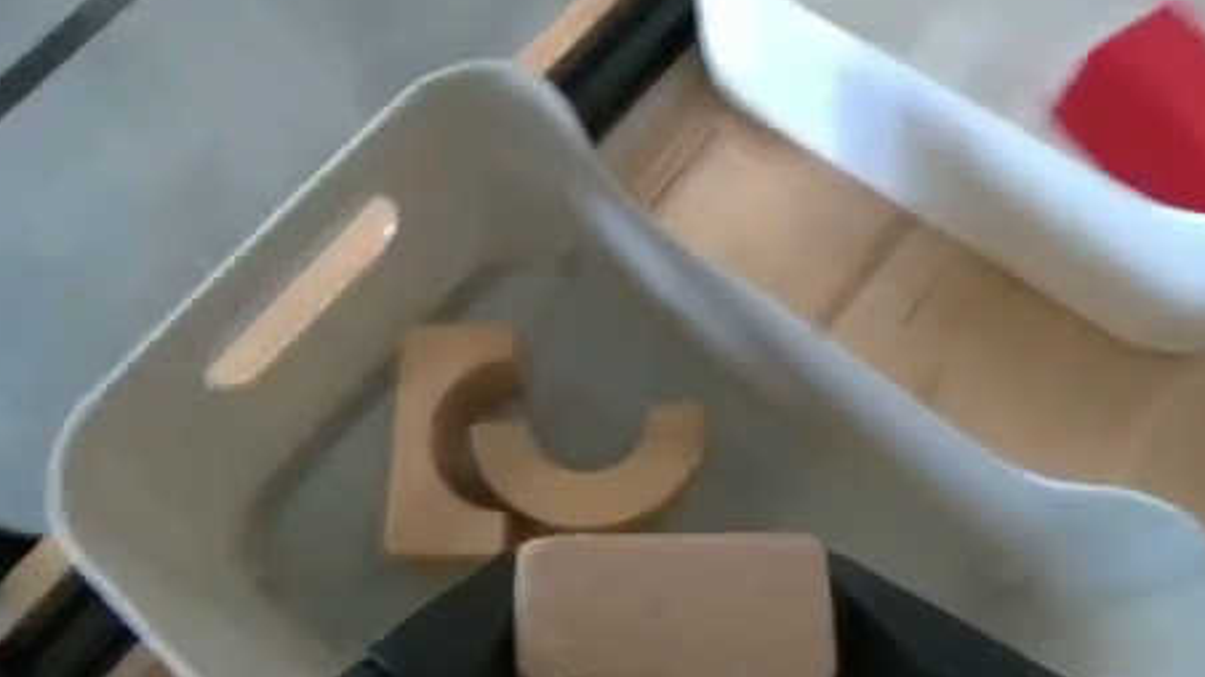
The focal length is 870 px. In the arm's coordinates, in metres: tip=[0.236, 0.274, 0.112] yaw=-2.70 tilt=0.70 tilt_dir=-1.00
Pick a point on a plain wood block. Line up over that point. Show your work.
Plain wood block: at (670, 617)
Going straight down, the gripper lands at: (683, 596)
Error right in the image ≈ -0.001 m
Error up in the image ≈ -0.006 m
Image right, in the arm's axes = (cos(yaw), sin(yaw)) = (cos(-2.70), sin(-2.70)) = (-0.904, -0.427)
Image up, in the arm's axes = (-sin(yaw), cos(yaw)) = (0.427, -0.904)
Move = error right × image right + error up × image up = -0.001 × (-0.904, -0.427) + (-0.006) × (0.427, -0.904) = (-0.002, 0.006) m
New position = tip + move = (0.236, 0.274) + (-0.002, 0.006) = (0.234, 0.280) m
Length of the move = √((-0.002)² + 0.006²) = 0.006 m
Lined up before the move (within 0.02 m)? 0.006 < 0.02, so yes
